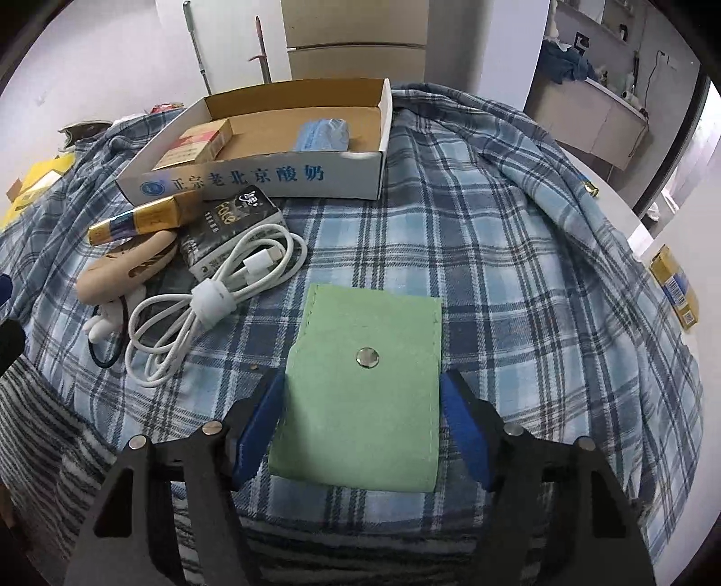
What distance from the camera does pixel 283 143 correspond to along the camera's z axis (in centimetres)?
22.5

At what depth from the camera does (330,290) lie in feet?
0.46

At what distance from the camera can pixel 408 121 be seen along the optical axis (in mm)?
247

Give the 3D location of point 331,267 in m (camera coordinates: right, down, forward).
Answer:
(-0.015, -0.019, 0.154)

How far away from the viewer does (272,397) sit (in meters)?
0.10

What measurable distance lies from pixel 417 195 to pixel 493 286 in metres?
0.08

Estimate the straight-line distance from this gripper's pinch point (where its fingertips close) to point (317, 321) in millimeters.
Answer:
34

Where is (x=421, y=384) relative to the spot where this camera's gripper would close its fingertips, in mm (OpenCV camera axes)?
(25, -1, -17)

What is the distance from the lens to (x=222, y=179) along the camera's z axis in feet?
0.55

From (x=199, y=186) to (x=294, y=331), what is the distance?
13.9 cm

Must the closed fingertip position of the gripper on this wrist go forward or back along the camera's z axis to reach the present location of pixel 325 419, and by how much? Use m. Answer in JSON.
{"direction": "back", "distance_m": 0.025}

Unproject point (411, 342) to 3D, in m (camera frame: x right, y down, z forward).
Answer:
(0.024, 0.019, 0.123)

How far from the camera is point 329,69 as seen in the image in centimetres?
77.5

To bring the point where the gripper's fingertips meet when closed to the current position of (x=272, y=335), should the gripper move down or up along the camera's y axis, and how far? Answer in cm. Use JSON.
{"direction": "up", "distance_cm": 1.9}

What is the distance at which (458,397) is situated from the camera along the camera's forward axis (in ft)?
0.30

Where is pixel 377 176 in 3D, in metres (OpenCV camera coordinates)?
(0.012, -0.079, 0.163)

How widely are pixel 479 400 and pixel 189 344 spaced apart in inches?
5.31

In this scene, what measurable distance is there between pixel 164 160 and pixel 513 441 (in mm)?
319

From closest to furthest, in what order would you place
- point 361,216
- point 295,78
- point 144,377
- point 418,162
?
point 144,377
point 361,216
point 418,162
point 295,78

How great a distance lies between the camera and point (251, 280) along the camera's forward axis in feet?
0.46

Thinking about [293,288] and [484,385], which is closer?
[484,385]

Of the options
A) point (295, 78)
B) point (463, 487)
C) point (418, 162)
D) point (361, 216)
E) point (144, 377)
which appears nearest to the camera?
point (463, 487)

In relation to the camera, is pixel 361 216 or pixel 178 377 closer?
pixel 178 377

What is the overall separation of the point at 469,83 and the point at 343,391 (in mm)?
1392

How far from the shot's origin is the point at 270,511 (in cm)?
9.2

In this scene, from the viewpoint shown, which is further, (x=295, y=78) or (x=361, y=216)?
(x=295, y=78)

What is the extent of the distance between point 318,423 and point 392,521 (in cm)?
5.6
